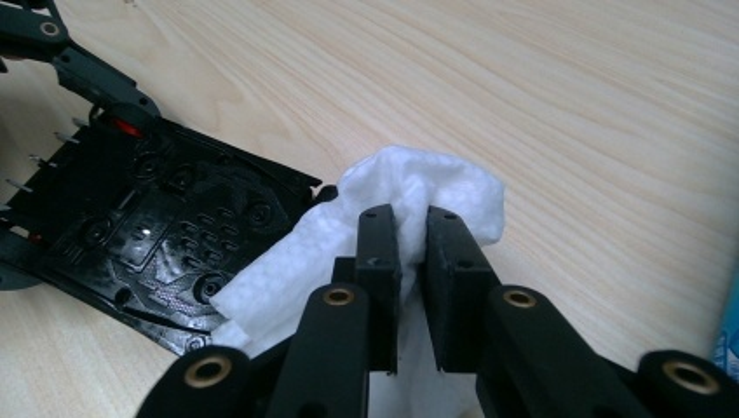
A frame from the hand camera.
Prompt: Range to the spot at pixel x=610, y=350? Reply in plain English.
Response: The distance between the lens and the spot at pixel x=610, y=350 is 0.129 m.

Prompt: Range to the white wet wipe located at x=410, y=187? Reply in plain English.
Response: The distance between the lens and the white wet wipe located at x=410, y=187 is 0.088 m.

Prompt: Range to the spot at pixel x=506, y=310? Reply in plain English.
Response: The distance between the lens and the spot at pixel x=506, y=310 is 0.062 m.

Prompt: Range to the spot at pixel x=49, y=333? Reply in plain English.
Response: The distance between the lens and the spot at pixel x=49, y=333 is 0.137 m.

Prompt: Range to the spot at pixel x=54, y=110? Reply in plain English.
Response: The distance between the lens and the spot at pixel x=54, y=110 is 0.200 m.

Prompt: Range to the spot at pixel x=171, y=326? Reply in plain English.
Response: The distance between the lens and the spot at pixel x=171, y=326 is 0.105 m.

